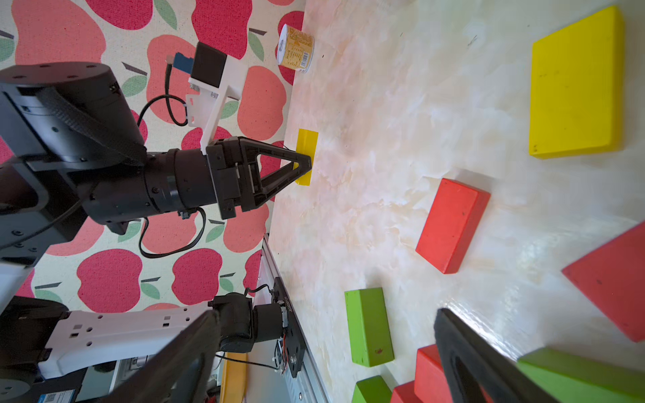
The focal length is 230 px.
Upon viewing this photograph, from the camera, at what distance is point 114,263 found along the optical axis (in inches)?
23.74

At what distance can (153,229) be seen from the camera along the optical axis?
62.0cm

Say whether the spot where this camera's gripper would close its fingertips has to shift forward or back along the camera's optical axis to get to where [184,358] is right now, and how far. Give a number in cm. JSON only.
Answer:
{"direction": "back", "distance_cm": 1.8}

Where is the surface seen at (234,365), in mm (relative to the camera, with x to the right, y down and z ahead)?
(-288, 516, 727)

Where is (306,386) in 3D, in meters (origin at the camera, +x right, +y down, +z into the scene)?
(-0.029, 0.292, 0.367)

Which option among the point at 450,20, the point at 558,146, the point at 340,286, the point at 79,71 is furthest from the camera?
the point at 340,286

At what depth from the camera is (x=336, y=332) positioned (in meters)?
0.304

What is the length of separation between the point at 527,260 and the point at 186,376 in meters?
0.179

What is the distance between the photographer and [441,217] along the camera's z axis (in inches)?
6.63

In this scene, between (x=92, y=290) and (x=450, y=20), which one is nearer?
(x=450, y=20)

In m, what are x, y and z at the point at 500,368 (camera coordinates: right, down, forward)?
(0.052, 0.048, 0.067)

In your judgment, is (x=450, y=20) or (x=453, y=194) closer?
(x=453, y=194)

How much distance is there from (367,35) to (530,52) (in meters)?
0.214

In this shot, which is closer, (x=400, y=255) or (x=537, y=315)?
(x=537, y=315)

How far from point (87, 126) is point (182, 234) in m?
0.576

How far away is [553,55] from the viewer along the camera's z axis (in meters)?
0.121

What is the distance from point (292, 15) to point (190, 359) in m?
0.777

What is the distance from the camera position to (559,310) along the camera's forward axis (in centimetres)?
11.9

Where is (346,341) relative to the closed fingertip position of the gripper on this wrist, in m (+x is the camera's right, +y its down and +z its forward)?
(0.028, 0.121, 0.187)

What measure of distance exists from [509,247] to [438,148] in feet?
0.286

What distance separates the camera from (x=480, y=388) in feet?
0.253

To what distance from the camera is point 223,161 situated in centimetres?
20.8

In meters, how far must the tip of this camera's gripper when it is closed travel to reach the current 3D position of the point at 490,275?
0.122

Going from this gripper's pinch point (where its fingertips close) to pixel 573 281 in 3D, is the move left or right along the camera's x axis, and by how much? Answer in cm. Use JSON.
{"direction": "right", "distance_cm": 11.5}

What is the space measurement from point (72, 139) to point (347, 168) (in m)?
0.264

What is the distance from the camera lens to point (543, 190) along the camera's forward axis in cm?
13.0

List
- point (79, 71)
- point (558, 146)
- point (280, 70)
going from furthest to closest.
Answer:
point (280, 70)
point (79, 71)
point (558, 146)
